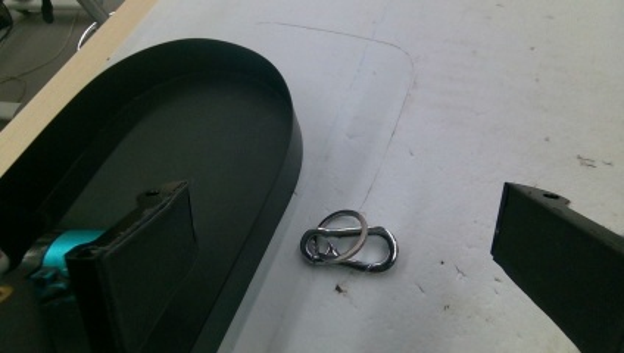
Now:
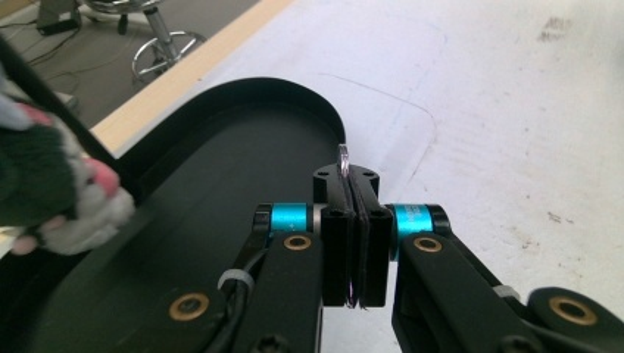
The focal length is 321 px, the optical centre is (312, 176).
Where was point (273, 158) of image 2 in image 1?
[209, 145]
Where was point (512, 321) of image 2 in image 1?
on the gripper
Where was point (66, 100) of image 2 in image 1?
[13, 110]
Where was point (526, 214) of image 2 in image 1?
[547, 163]
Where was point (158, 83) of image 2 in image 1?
[63, 73]
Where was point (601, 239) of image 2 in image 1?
out of view
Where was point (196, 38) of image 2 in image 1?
hidden
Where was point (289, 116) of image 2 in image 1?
[223, 87]
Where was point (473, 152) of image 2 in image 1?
[466, 91]
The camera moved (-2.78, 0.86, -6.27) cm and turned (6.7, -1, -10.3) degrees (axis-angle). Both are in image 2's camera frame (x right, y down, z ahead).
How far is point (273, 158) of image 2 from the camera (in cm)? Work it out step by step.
Same point in image 1: (209, 145)
Lens distortion: small
Corrected for the turn = (209, 145) rotated by (-6.7, 1, 10.3) degrees = (220, 165)
Disparity in x = 220 − 273 = -53 px
Pixels from centre = 220 − 312 = -92 px
Depth = (focal length × move right − pixels from centre × move ahead) / disparity = (321 × (-2.78) − (-92) × (-6.27)) / (-53) = (-892.38 − 576.84) / (-53) = -1469.22 / (-53) = 27.7 cm
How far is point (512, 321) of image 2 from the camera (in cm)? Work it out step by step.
Same point in image 1: it moves with the camera, so can't triangulate
Depth ≈ 5.0 cm
